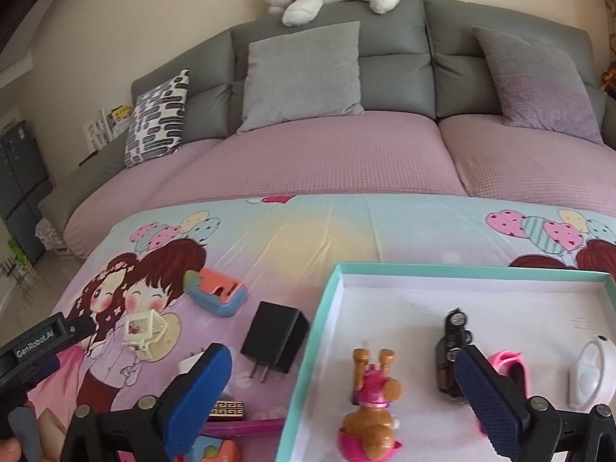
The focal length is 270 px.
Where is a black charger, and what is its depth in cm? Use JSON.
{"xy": [275, 337], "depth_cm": 20.5}
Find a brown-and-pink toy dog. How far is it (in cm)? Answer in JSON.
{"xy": [372, 413], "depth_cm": 14.3}
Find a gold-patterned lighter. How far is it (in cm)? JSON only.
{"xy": [227, 411], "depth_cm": 16.9}
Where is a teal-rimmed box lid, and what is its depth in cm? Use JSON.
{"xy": [332, 290], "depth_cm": 23.0}
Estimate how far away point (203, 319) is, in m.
0.26
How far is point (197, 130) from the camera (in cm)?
91.4
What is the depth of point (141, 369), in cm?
21.8
